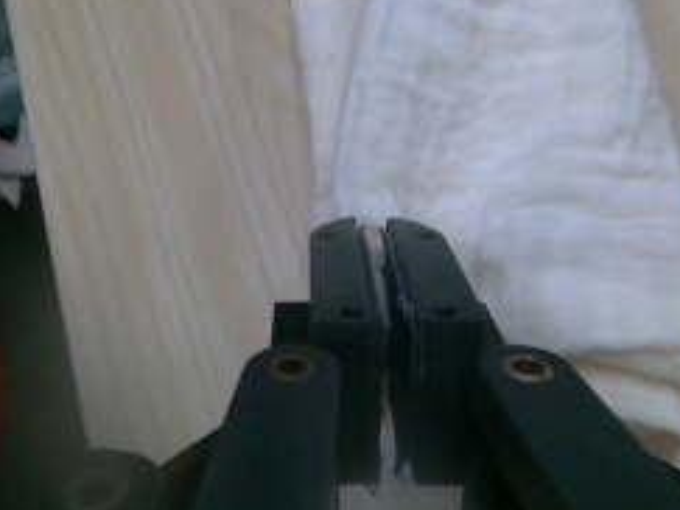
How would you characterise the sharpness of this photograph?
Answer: The photograph is rather soft and slightly blurred.
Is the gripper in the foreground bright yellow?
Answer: No, the gripper is black or very dark in colour.
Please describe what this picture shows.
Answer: The picture shows a dark two-fingered gripper with its fingers close together above a light wood-grained surface, on which a crumpled white cloth lies.
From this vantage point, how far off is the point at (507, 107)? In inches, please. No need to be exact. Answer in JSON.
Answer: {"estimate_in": 5}
